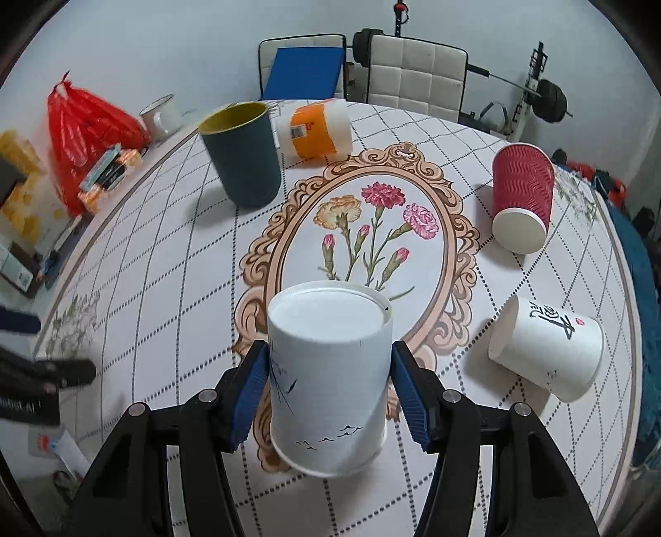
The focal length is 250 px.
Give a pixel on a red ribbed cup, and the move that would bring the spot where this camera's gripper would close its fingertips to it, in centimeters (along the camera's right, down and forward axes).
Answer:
[523,198], offset (14.1, -9.6, 0.9)

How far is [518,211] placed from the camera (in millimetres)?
135

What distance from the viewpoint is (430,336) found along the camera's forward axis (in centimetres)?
15.5

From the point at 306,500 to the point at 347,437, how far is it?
69 mm

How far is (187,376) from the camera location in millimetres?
149

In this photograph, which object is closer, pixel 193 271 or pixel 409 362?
pixel 409 362

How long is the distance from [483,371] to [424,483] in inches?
3.21

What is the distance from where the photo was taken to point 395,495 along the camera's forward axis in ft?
0.34

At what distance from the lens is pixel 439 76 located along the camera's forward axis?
65.7 cm

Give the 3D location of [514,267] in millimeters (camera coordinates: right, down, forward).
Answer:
(161, -11, 176)

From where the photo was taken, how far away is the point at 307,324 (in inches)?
3.64

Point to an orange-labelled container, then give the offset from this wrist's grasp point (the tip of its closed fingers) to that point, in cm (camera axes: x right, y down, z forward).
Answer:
(314, 130), offset (-1.5, -19.3, 10.3)

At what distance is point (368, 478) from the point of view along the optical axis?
0.371ft

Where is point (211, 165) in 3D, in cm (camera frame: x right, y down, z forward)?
(-14.6, -14.5, 27.4)

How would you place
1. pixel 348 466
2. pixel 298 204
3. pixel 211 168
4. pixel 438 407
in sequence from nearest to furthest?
pixel 438 407 → pixel 348 466 → pixel 298 204 → pixel 211 168

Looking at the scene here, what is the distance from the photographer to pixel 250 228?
21.2 centimetres

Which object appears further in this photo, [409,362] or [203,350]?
[203,350]

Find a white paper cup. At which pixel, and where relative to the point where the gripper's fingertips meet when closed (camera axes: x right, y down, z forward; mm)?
(329, 372), offset (-1, -5, -44)

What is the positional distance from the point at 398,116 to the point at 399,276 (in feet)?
0.94

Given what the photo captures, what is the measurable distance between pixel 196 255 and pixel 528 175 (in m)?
0.29

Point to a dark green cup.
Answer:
[242,155]
